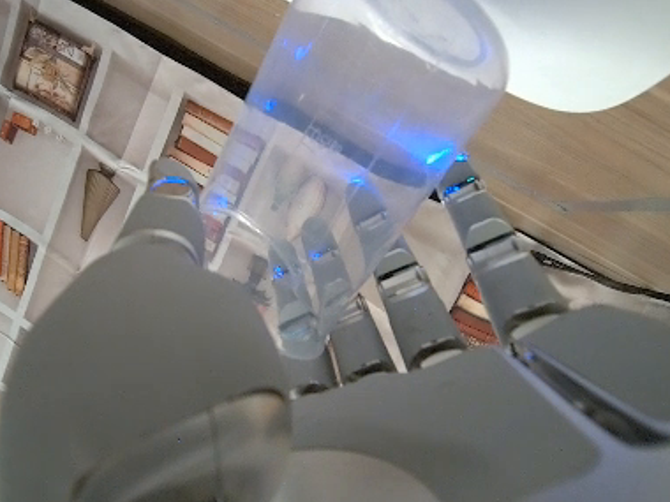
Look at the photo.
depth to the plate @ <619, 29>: 155mm
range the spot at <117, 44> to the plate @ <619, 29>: 714mm
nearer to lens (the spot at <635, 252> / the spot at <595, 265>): the spot at <635, 252>
